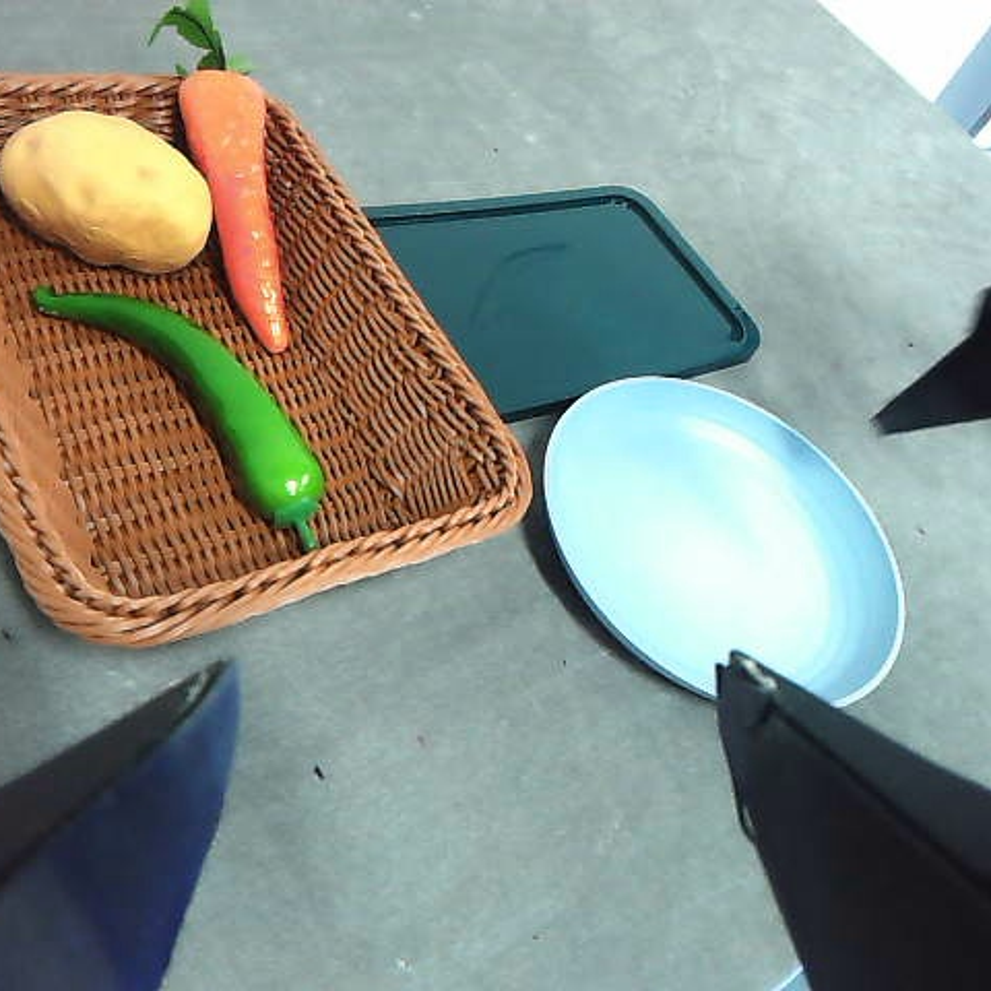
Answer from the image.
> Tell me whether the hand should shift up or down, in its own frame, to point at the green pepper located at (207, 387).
Shift down.
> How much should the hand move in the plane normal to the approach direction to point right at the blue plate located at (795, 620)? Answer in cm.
The gripper should go 16.0cm right and 15.5cm down.
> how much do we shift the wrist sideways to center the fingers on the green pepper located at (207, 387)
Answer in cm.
Just about 11.7cm left.
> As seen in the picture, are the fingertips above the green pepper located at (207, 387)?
No.
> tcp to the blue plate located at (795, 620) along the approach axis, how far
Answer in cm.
Still 31.2cm.
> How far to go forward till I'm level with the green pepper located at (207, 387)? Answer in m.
Approx. 0.278m.
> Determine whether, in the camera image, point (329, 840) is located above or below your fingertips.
Point (329, 840) appears below the fingertips in the camera image.
